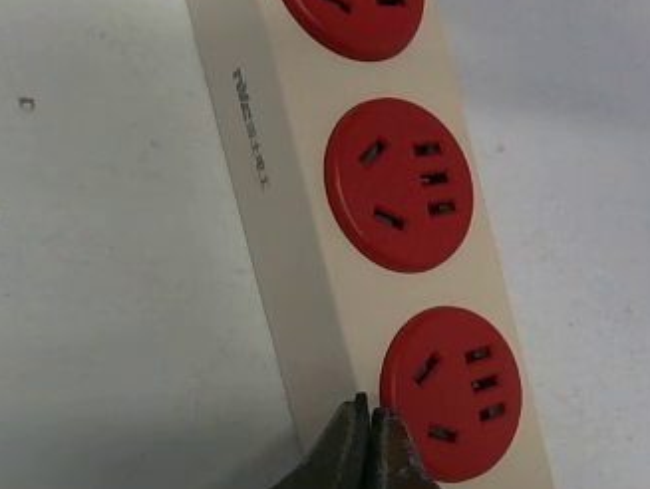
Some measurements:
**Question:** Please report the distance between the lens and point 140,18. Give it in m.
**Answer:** 0.174

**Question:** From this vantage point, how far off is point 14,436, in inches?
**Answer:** 5.7

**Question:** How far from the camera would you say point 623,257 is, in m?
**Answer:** 0.241

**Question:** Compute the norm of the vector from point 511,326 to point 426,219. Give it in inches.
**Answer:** 1.3

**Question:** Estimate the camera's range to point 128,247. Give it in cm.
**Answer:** 16.2

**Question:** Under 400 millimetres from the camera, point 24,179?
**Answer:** Yes

